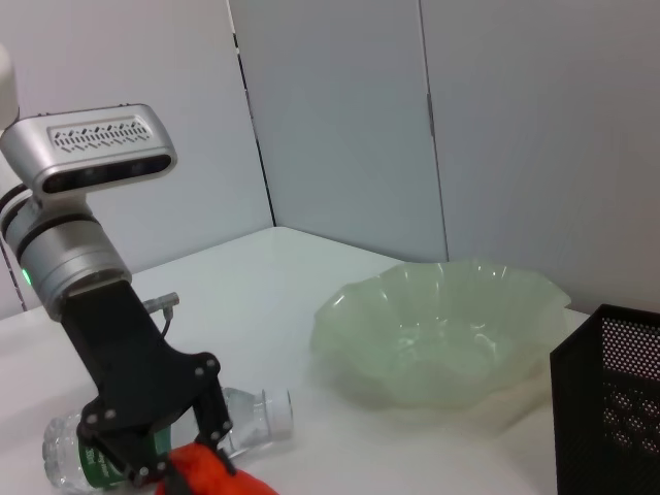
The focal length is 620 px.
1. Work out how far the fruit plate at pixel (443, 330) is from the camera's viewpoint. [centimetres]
60.3 cm.
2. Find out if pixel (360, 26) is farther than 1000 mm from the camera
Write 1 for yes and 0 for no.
0
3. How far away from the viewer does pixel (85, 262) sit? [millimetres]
389 mm.
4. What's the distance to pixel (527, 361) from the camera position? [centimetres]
50.6 cm.
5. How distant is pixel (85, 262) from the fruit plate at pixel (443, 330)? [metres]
0.344 m.
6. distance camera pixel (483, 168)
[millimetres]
663 mm.
